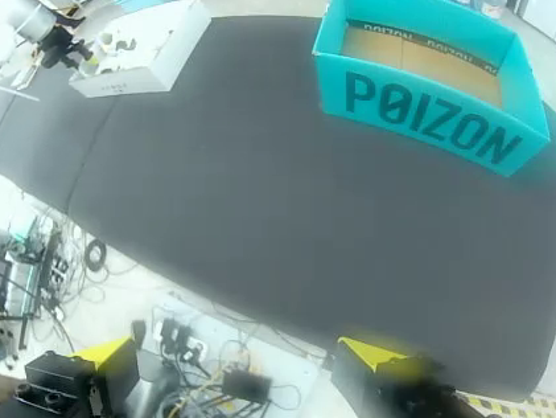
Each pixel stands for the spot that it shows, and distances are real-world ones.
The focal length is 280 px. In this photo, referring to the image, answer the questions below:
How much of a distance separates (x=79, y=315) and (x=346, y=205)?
1.754 meters

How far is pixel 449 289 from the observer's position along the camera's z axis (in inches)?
15.15

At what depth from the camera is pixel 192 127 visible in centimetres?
56.5

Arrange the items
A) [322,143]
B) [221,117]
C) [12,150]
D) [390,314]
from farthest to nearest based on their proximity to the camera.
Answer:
[12,150], [221,117], [322,143], [390,314]

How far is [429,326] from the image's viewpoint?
37.6cm

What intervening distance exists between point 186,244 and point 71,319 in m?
1.582

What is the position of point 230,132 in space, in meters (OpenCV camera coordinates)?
(-0.092, -0.153, 0.540)

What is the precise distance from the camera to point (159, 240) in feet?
1.666

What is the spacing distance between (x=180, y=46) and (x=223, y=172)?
387 millimetres

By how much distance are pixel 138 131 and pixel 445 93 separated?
64.2 centimetres

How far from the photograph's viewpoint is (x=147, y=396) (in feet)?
2.742

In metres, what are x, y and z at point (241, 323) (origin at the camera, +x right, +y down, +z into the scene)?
(-0.147, 0.470, 1.077)

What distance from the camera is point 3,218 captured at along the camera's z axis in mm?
1744

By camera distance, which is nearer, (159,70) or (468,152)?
(468,152)

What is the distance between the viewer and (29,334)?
1.402 meters

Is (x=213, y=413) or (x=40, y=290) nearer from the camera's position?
(x=213, y=413)

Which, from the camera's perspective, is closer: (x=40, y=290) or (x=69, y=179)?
(x=69, y=179)

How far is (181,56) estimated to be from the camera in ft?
2.011

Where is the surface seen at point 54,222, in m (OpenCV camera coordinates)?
(-1.592, 0.053, 1.539)

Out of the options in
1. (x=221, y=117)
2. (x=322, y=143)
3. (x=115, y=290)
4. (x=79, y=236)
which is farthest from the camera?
(x=79, y=236)

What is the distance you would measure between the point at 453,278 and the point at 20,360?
2.949 m

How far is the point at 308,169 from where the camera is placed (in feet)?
1.594

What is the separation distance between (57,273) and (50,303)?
243mm
